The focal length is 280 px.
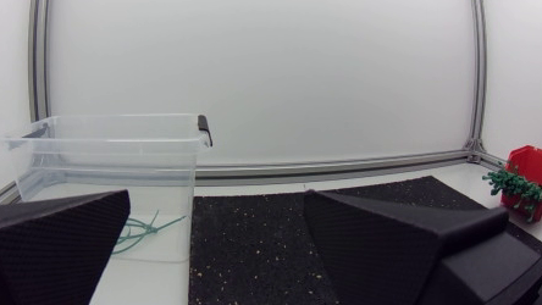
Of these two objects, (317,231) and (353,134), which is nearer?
(317,231)

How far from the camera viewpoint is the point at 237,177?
0.62 m

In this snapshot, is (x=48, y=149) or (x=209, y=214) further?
(x=209, y=214)

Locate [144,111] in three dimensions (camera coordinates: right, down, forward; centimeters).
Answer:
(-27.7, -8.8, 56.1)

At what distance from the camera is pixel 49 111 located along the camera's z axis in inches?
19.02

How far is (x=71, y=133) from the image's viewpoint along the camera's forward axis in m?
0.39

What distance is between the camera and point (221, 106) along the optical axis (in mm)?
604

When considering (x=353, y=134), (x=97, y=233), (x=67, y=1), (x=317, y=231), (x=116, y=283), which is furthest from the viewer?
(x=353, y=134)

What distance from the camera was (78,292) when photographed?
0.197 feet

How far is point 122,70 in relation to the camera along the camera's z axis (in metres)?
0.52

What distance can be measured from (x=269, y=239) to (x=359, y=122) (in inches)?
17.31

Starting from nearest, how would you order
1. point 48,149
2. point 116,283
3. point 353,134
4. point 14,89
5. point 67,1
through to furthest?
point 48,149
point 116,283
point 14,89
point 67,1
point 353,134

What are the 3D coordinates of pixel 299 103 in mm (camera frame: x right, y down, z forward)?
(70, -115, 648)

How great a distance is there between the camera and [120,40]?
0.50m

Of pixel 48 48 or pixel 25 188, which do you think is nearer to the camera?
pixel 25 188

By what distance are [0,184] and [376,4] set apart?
3.202 feet

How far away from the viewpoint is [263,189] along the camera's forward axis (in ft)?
1.94

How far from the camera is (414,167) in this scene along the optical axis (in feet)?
2.46

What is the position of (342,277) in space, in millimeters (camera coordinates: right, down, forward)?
(25, 41, 84)

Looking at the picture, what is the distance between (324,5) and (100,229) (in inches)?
26.31

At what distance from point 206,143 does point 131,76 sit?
0.36m

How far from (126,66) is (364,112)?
596 mm

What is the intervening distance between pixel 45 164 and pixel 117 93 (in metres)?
0.33
